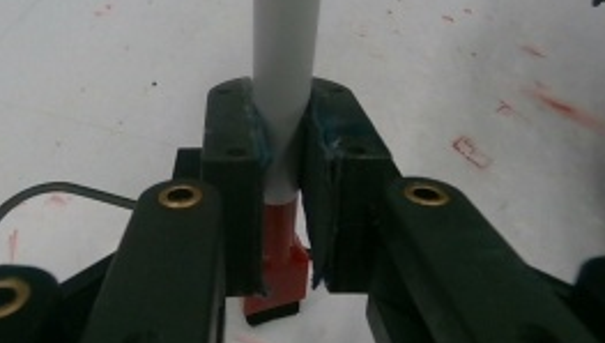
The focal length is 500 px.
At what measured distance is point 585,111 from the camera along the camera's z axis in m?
0.20

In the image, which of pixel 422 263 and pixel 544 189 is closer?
pixel 422 263

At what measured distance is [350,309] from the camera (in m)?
0.14

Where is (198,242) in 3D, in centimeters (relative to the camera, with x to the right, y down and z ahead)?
(-1.4, 0.9, 6.6)

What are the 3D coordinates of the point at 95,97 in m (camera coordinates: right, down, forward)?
(-0.079, -0.028, 0.181)

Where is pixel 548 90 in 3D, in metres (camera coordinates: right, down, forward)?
(0.093, -0.031, 0.200)

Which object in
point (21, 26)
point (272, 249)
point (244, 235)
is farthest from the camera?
point (21, 26)

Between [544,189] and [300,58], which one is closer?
[300,58]

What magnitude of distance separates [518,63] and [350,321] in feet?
0.44

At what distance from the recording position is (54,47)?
7.74 inches

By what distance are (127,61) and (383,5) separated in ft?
0.38

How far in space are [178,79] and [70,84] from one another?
4.2cm

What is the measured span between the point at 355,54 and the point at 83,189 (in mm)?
118

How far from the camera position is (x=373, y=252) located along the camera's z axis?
3.43 inches

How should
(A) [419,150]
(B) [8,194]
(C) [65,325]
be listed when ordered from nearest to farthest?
(C) [65,325] < (B) [8,194] < (A) [419,150]

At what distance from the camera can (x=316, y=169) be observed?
93 millimetres

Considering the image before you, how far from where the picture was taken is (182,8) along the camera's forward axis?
0.22 meters

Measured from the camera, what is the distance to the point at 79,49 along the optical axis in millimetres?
197

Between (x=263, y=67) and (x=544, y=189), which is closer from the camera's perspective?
(x=263, y=67)

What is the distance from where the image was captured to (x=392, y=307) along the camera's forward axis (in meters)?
0.08

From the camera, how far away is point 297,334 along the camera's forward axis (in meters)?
0.13

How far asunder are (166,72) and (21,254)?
88 mm

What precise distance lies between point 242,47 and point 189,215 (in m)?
0.15
